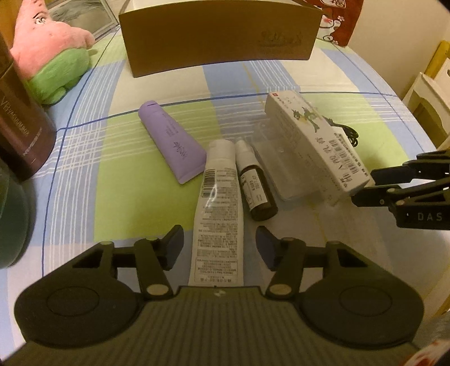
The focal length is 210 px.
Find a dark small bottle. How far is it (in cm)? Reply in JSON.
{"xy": [257, 193], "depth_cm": 17.8}
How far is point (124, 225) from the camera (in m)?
0.18
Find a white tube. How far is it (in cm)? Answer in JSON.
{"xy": [218, 222], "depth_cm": 17.8}
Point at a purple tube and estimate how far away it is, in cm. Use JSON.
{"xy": [173, 145], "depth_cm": 21.5}
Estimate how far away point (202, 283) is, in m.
0.15
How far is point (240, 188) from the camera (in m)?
0.19
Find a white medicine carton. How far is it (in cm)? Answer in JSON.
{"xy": [318, 141], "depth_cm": 16.7}
